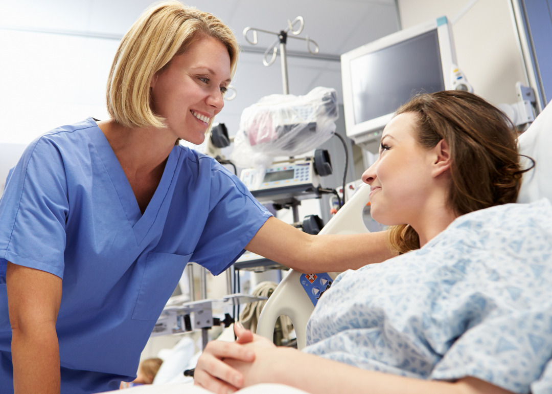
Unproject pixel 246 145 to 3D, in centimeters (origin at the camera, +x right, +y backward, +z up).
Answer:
(-15, -213, 26)

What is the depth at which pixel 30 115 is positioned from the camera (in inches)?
125

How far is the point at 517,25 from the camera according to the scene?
1956mm

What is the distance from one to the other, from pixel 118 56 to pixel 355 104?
156cm

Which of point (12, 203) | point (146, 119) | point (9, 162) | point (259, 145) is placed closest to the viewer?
point (12, 203)

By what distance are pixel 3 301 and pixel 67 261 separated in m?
0.17

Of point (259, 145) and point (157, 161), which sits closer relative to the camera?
point (157, 161)

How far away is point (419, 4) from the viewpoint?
2.82 metres

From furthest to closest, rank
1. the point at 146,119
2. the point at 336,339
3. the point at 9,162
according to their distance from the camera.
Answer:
the point at 9,162, the point at 146,119, the point at 336,339

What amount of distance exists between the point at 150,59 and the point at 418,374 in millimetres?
962

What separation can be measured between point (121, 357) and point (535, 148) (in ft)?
3.56

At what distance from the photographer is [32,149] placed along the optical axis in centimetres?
95

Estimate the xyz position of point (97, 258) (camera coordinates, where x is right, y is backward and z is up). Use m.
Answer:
(-0.42, -0.99, -0.14)

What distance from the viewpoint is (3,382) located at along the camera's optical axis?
3.34ft

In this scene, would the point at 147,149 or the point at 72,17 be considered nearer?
the point at 147,149

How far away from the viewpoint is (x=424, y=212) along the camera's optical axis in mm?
868

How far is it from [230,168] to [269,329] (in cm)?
464

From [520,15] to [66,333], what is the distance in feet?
7.16

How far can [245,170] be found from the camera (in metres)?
2.11

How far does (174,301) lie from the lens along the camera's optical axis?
3107 millimetres

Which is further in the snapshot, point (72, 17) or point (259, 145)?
point (72, 17)

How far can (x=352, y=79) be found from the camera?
2473 mm

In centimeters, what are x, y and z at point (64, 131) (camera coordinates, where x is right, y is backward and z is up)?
(-52, -105, 16)
